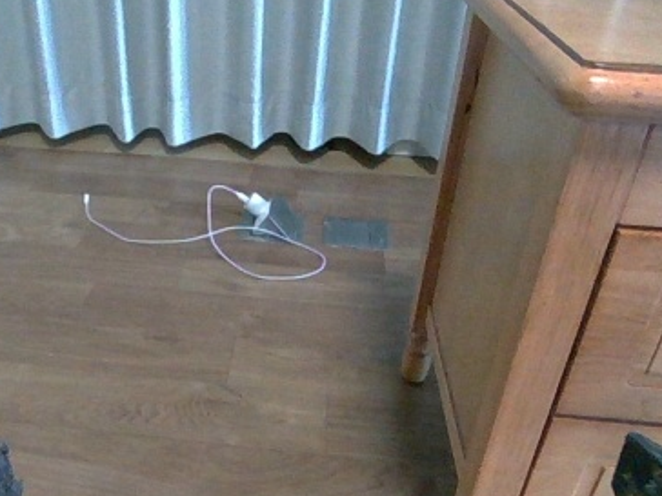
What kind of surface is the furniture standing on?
It is standing on a brown wood-look floor.
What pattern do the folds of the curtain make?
wavy vertical pleats
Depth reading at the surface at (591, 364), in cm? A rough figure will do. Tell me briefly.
Close to 52 centimeters.
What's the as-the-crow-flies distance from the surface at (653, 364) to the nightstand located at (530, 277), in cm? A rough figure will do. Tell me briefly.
Roughly 11 centimeters.
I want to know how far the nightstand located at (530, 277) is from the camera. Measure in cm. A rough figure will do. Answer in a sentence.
Its depth is about 50 centimeters.
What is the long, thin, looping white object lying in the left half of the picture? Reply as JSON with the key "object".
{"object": "charging cable"}
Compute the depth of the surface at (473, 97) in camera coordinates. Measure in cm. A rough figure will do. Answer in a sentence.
It's roughly 78 centimeters from the lens.
